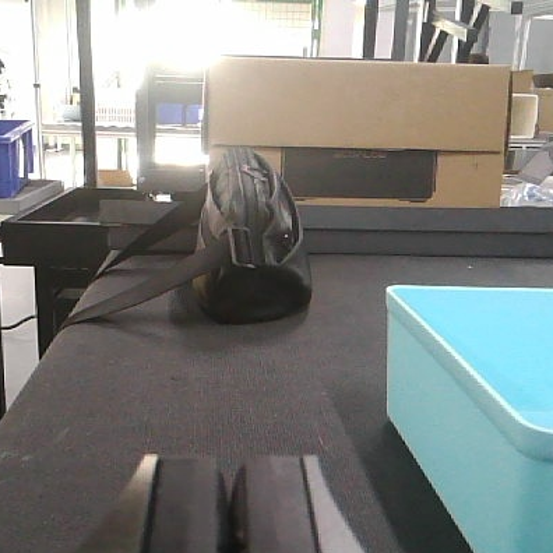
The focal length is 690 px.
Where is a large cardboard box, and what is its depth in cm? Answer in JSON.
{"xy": [354, 131], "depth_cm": 105.3}
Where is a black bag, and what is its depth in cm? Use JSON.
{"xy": [246, 271], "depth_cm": 71.1}
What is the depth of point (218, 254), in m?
0.697
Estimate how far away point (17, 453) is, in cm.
46.6
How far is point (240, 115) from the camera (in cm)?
104.3
